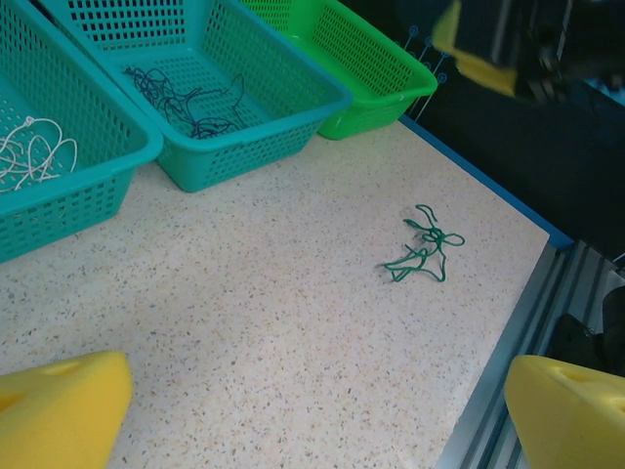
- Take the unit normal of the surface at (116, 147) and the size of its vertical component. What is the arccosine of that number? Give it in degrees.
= 76
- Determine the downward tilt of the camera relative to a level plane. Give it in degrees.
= 46
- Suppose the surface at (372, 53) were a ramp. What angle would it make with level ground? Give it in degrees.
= 80
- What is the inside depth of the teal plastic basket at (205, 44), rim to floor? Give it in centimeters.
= 10.2
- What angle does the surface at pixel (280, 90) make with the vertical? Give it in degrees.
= 10
